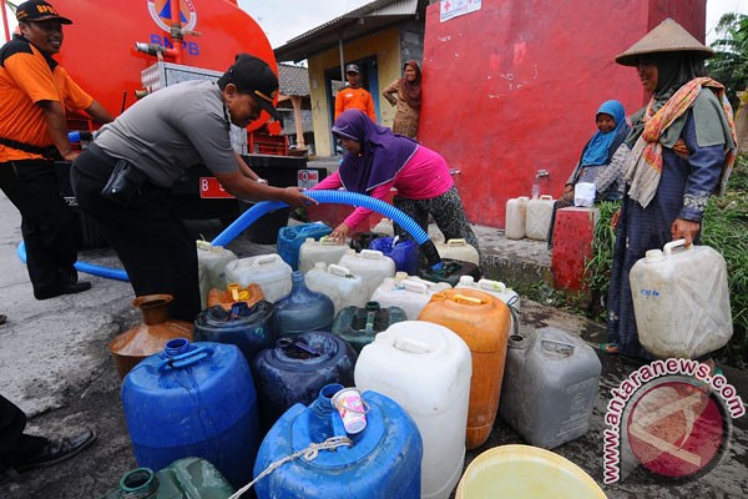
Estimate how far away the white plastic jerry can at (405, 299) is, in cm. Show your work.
Endpoints: (371, 299), (441, 289)
True span ≈ 37.5 cm
Apparent span = √((441 - 371)² + (299 - 289)²) = 71 px
Focal length ≈ 400 px
Depth = focal length × true span / apparent span = 400 × 37.5 / 71 = 211.3 cm
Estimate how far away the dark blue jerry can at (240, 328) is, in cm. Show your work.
Endpoints: (194, 332), (277, 332)
True span ≈ 36.0 cm
Apparent span = 277 - 194 = 83 px
Depth = focal length × true span / apparent span = 400 × 36.0 / 83 = 173.5 cm
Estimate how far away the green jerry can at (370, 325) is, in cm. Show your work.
Endpoints: (348, 343), (400, 308)
True span ≈ 29.3 cm
Apparent span = √((400 - 348)² + (343 - 308)²) = 63 px
Depth = focal length × true span / apparent span = 400 × 29.3 / 63 = 186.0 cm
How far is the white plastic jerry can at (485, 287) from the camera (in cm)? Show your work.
Endpoints: (460, 277), (519, 300)
True span ≈ 33.4 cm
Apparent span = √((519 - 460)² + (300 - 277)²) = 63 px
Depth = focal length × true span / apparent span = 400 × 33.4 / 63 = 212.1 cm
